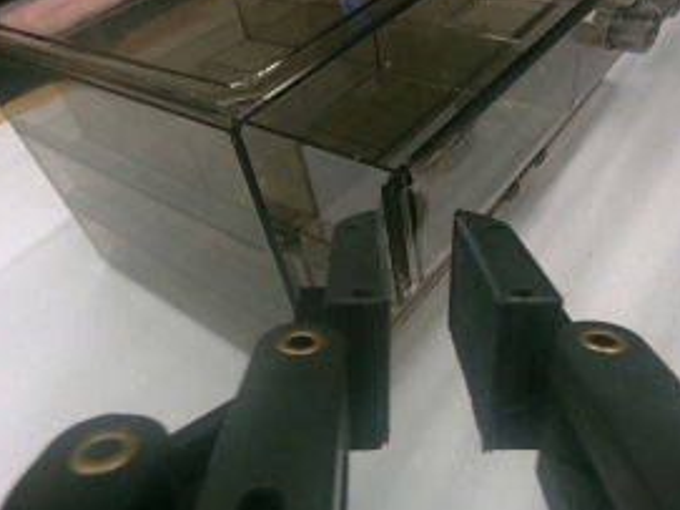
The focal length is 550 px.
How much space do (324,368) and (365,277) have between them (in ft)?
0.065

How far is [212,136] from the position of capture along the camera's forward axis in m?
0.113

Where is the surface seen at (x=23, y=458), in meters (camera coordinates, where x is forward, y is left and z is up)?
(0.181, 0.102, -0.066)

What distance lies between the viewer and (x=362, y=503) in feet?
0.493

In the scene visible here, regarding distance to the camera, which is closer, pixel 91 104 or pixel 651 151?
pixel 91 104

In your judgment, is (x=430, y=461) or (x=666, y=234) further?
(x=666, y=234)

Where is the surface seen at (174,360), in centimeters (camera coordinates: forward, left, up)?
(20.0, 5.9, -3.8)

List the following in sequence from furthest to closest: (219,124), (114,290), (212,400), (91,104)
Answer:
(114,290), (212,400), (91,104), (219,124)

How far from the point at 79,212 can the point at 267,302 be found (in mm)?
110

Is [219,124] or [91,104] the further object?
[91,104]

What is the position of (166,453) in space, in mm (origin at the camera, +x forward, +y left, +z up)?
(61, 19, -22)

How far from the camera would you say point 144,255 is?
199 mm

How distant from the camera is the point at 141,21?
0.703ft

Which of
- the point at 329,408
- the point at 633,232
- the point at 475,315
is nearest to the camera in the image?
the point at 329,408

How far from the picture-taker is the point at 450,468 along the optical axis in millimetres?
153

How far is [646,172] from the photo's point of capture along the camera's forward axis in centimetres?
22.8

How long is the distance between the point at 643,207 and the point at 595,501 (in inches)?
7.25

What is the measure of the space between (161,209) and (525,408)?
0.383 feet

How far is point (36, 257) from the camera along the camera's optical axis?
258mm

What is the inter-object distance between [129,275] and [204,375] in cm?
6.4

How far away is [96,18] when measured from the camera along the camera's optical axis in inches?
7.89

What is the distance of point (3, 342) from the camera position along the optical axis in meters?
0.222

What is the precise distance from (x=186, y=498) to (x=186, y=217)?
9.7cm
